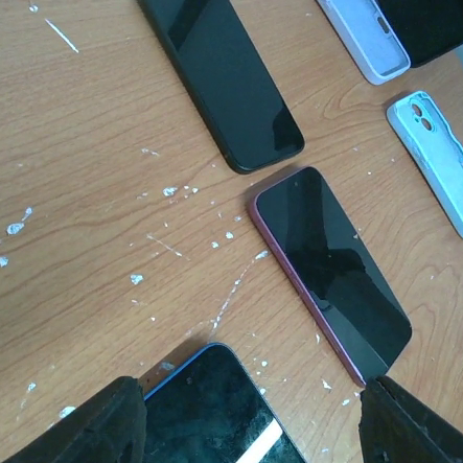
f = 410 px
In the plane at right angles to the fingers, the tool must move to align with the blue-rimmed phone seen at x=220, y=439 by 1.5 cm to the left and 9.2 cm down.
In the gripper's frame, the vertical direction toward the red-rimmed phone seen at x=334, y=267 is down.
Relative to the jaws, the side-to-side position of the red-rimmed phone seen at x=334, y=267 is 5.5 cm to the right.
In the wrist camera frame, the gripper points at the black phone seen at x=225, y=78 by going up.
